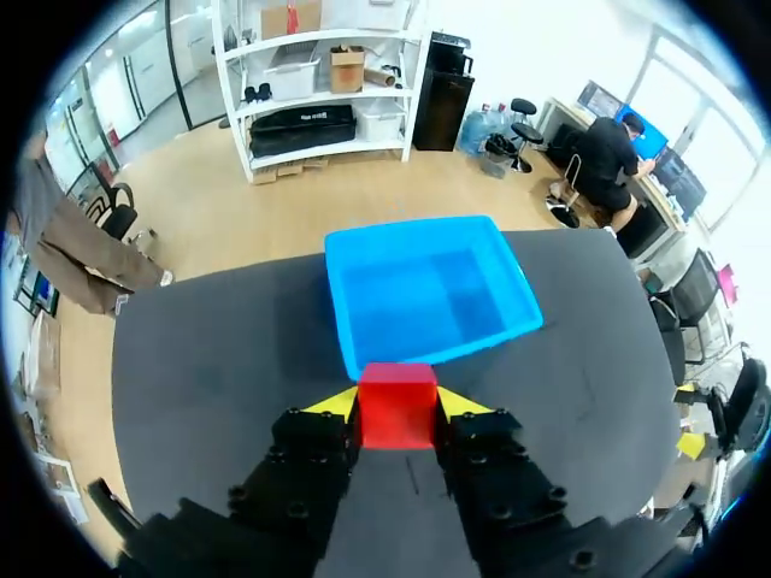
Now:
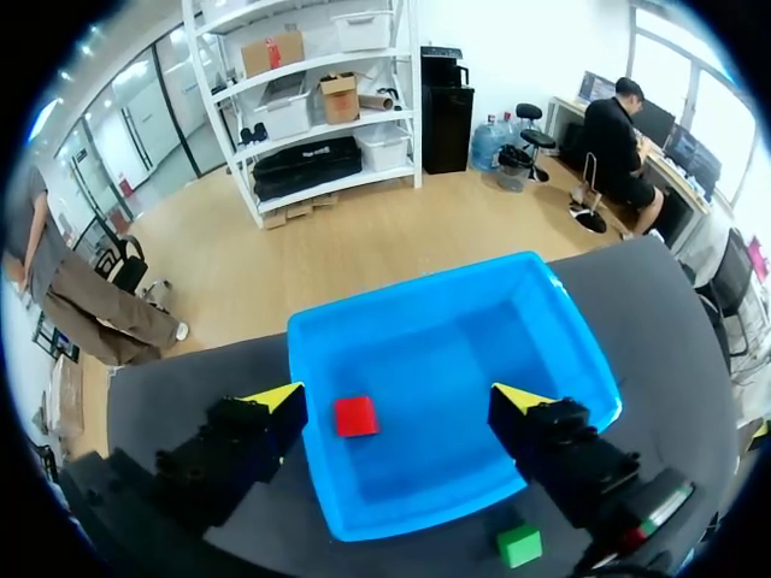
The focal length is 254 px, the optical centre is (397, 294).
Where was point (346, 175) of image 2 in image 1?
[339, 141]
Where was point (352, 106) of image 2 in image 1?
[357, 79]
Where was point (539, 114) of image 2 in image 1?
[533, 111]
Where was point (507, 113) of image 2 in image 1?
[502, 105]
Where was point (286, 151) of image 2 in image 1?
[284, 112]
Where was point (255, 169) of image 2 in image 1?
[253, 126]
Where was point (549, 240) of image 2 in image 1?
[518, 222]
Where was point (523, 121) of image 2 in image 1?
[516, 114]
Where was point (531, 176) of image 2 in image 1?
[515, 166]
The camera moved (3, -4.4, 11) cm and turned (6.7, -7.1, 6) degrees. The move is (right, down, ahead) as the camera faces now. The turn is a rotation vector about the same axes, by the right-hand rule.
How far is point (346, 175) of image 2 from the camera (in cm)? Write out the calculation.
In image 1: (339, 141)
Lens distortion: too large to triangulate
Estimated depth: about 144.5 cm
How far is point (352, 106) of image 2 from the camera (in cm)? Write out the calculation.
In image 1: (357, 79)
Lens distortion: too large to triangulate
Estimated depth: about 101.1 cm
